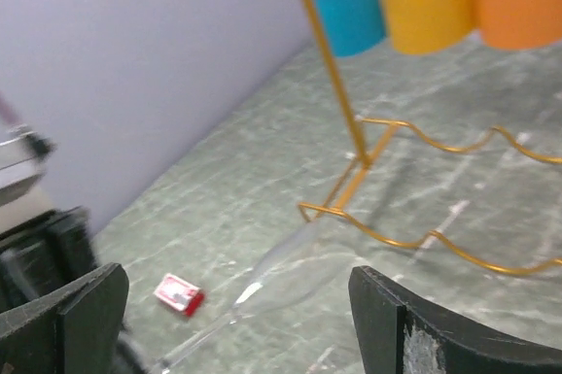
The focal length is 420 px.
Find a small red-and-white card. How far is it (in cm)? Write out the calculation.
Pixel: (178, 293)
Edges: (172, 309), (186, 281)
Apparent span = sqrt((186 - 172)^2 + (309 - 281)^2) = 31 px
Physical span: about 3.9 cm
Depth = focal length * physical span / apparent span = 420 * 3.9 / 31 = 52.8 cm
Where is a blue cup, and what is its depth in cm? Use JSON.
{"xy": [350, 12], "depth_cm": 38.8}
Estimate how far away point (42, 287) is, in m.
0.249
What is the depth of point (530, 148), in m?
0.460
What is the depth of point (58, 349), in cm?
9.8
